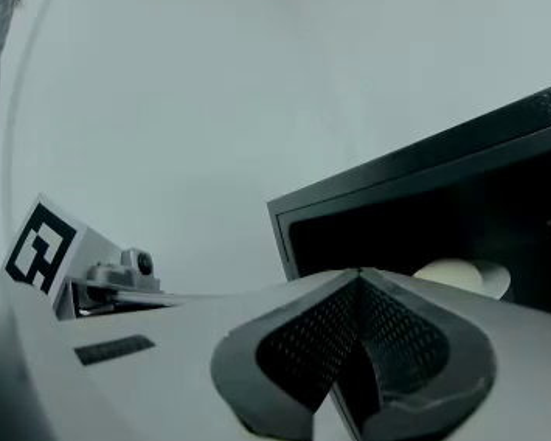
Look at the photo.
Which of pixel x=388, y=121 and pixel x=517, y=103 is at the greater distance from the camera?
pixel x=388, y=121
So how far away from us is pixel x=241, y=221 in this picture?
approx. 0.621 m
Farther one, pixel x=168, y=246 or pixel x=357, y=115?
pixel x=357, y=115
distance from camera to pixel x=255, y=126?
approx. 0.664 m
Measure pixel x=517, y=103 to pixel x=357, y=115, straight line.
approx. 0.664 m
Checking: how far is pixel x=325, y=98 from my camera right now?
approx. 0.743 m
